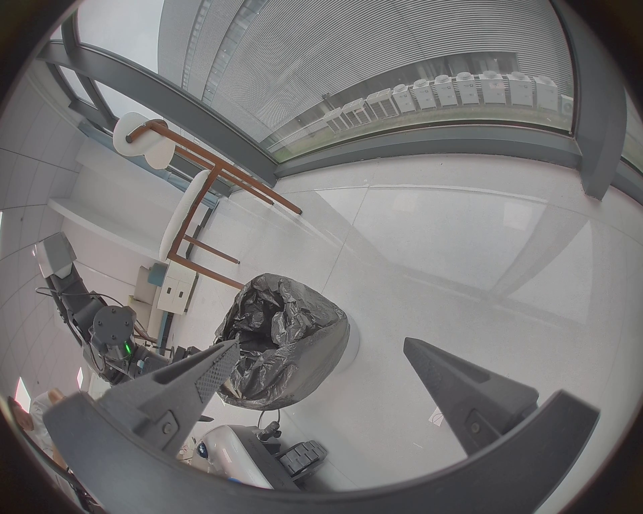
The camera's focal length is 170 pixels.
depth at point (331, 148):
71.9 cm
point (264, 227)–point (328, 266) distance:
57.1 cm
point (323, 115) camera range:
58.9 cm
